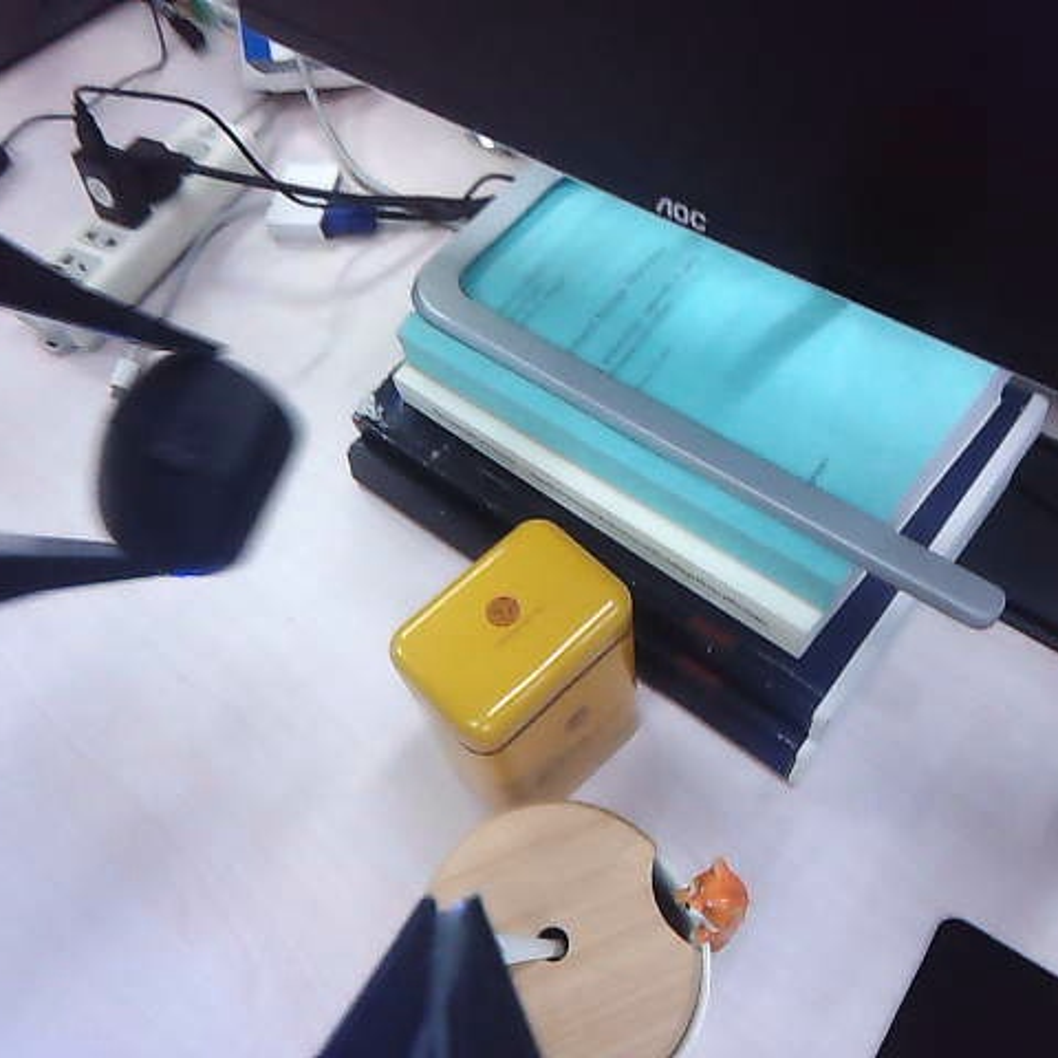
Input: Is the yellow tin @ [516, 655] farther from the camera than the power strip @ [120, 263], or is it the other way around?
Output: power strip
